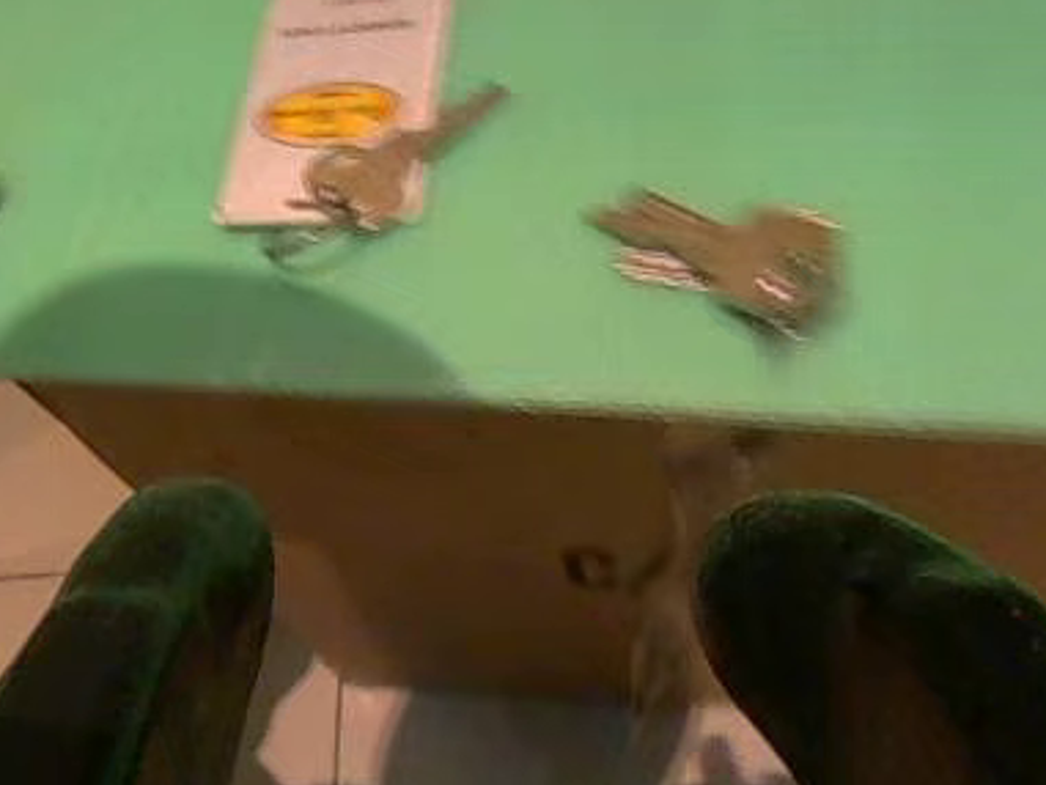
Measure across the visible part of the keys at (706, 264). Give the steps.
True span ≈ 4.2 cm
Edge pixels: (617, 253), (840, 281)
Apparent span = √((840 − 617)² + (281 − 253)²) = 225 px
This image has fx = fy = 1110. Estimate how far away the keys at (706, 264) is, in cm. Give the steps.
Depth = focal length × true span ÷ apparent span = 1110 × 4.2 ÷ 225 = 20.7 cm
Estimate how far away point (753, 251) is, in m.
0.211
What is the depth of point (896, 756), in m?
0.075
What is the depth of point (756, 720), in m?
0.099
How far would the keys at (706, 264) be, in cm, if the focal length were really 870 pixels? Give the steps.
Depth = focal length × true span ÷ apparent span = 870 × 4.2 ÷ 225 = 16.2 cm
